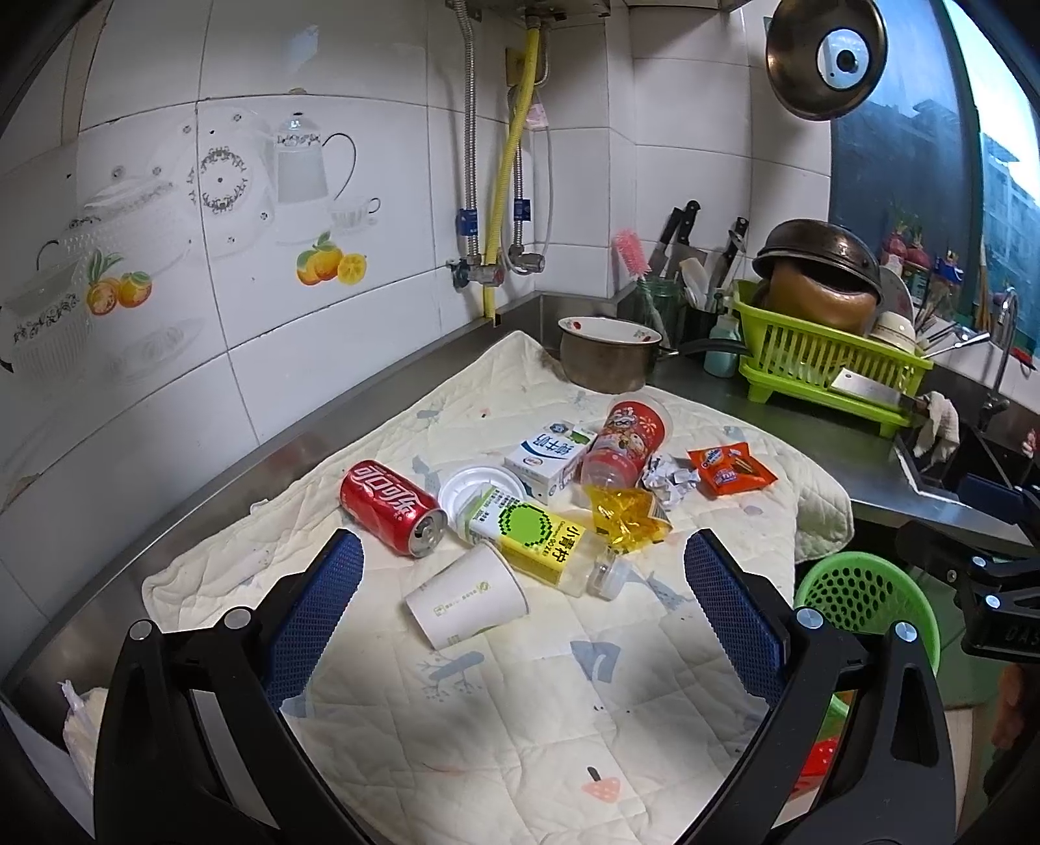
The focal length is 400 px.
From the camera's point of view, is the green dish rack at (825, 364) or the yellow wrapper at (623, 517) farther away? green dish rack
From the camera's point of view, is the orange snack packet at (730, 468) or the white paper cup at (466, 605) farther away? orange snack packet
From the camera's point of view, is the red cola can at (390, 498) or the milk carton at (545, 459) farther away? milk carton
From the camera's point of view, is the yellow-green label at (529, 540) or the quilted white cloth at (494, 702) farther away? yellow-green label
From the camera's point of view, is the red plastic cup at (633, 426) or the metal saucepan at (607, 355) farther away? metal saucepan
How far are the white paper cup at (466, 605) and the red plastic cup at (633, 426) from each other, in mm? 280
